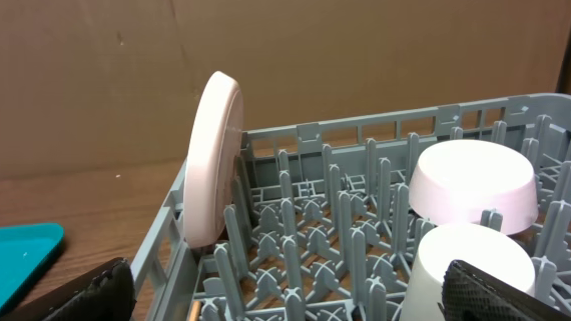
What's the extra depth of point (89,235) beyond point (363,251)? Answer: 20.1 cm
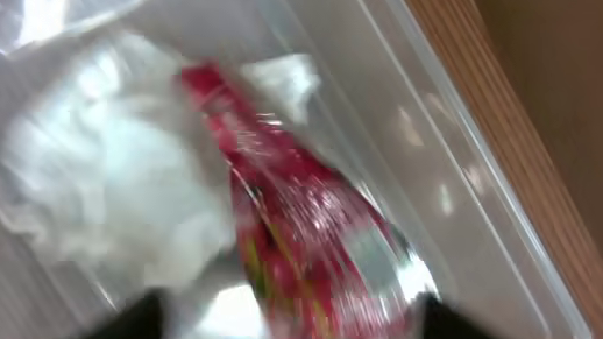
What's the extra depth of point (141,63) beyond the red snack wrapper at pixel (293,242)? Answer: 3.0 cm
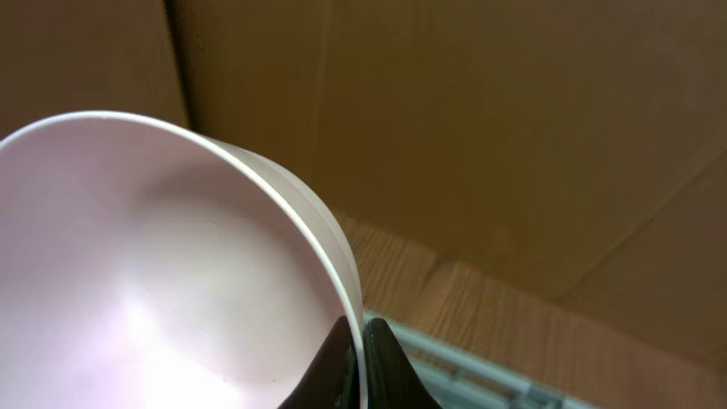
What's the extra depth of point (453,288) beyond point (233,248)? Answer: 33.8 cm
